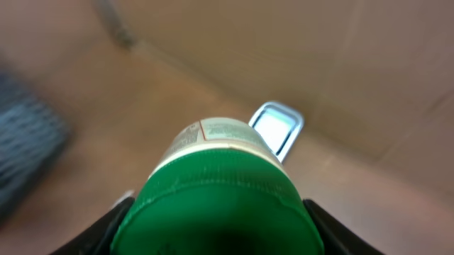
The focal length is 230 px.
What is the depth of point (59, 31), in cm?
72.6
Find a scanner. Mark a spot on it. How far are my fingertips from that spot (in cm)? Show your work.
Where the fingertips would meet: pixel (224, 210), depth ≈ 9.5 cm
Scanner: pixel (277, 127), depth ≈ 42.8 cm
Forward = object depth - fingertip depth = 42.8 - 9.5 = 33.3 cm
Right of the fingertips ≈ 9.7 cm
Down from the fingertips ≈ -3.2 cm
Total distance = √(forward² + right² + down²) = √(33.3² + 9.7² + (-3.2)²) = 34.8 cm
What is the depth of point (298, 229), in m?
0.063
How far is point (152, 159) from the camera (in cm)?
51.5
